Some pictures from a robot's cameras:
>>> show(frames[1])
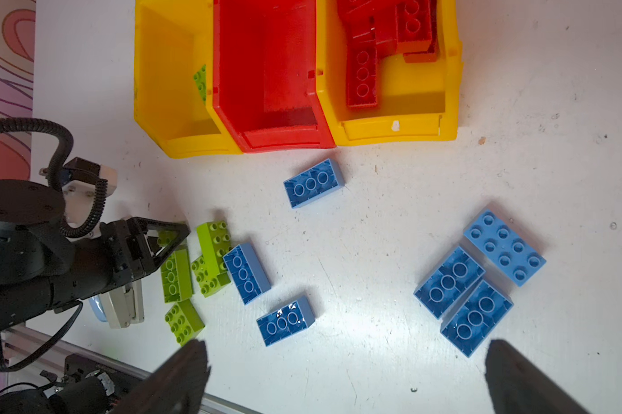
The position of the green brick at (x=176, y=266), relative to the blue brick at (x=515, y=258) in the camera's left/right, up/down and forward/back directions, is 38.1 centimeters left, 4.2 centimeters down and 14.4 centimeters forward.
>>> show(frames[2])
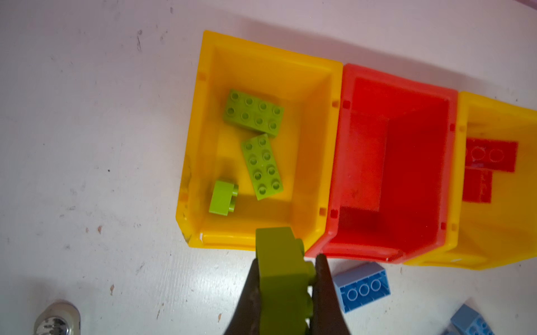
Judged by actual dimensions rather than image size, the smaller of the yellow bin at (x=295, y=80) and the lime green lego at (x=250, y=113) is the lime green lego.
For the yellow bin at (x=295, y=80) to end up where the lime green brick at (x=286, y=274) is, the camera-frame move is 1.8 centimeters left, 11.9 centimeters down and 10.9 centimeters back.
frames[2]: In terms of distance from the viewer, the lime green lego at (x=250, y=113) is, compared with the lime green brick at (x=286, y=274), farther.
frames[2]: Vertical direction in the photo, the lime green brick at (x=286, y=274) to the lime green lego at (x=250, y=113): up.
